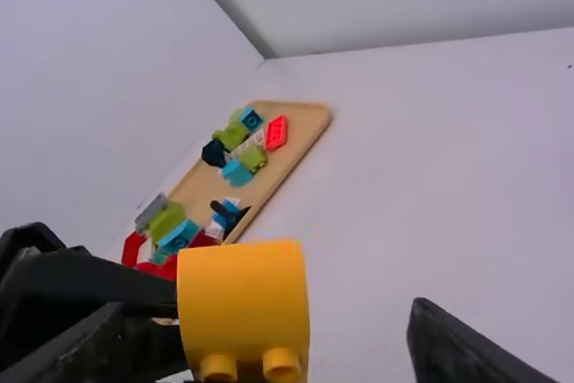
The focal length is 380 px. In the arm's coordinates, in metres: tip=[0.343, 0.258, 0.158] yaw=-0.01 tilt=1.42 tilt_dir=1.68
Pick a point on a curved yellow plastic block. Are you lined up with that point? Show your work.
Curved yellow plastic block: at (243, 295)
Where the gripper would land, going straight down: (268, 321)
Error right in the image ~ 0.000 m
Error up in the image ~ 0.001 m
Image right, in the arm's axes = (cos(yaw), sin(yaw)) = (cos(-0.01), sin(-0.01)) = (1.000, -0.010)
Image up, in the arm's axes = (-sin(yaw), cos(yaw)) = (0.010, 1.000)
Move = error right * image right + error up * image up = 0.000 * (1.000, -0.010) + 0.001 * (0.010, 1.000) = (0.000, 0.001) m
New position = tip + move = (0.343, 0.258) + (0.000, 0.001) = (0.343, 0.259) m
Length of the move = sqrt(0.000**2 + 0.001**2) = 0.001 m
Lined up (within 0.02 m)? 0.001 < 0.02, so yes
